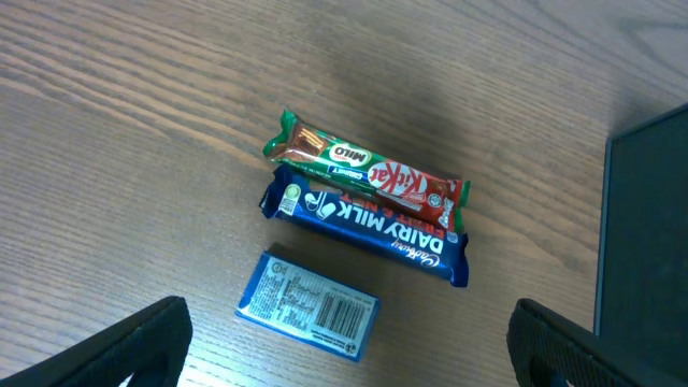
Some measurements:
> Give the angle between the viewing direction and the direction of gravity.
17 degrees
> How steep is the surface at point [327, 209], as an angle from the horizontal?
8 degrees
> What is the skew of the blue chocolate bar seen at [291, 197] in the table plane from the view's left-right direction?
19 degrees
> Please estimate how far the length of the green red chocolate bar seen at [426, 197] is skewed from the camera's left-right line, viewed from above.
19 degrees
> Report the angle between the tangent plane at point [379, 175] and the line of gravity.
81 degrees
